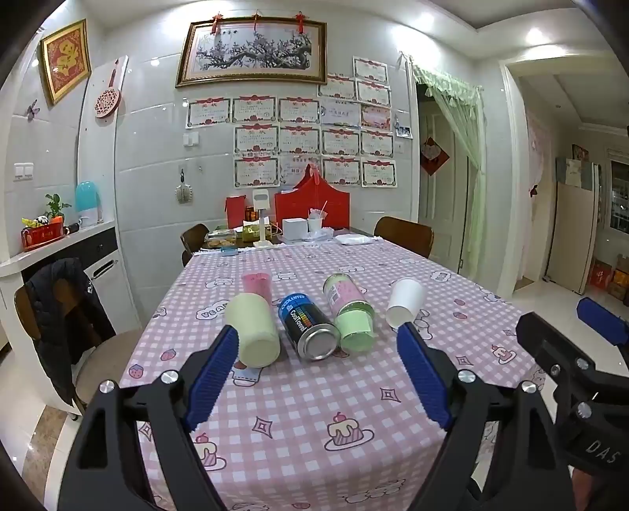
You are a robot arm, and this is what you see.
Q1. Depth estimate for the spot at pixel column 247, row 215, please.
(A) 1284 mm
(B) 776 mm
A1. A

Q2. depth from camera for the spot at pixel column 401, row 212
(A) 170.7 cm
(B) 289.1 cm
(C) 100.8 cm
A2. A

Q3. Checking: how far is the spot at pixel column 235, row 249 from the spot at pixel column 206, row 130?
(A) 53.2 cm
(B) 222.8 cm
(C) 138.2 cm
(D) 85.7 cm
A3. D

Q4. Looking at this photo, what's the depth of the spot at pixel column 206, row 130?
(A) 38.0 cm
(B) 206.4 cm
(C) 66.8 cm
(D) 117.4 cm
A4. D

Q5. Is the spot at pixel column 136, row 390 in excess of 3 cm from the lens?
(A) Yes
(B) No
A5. A

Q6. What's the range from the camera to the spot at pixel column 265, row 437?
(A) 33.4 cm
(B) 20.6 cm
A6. B

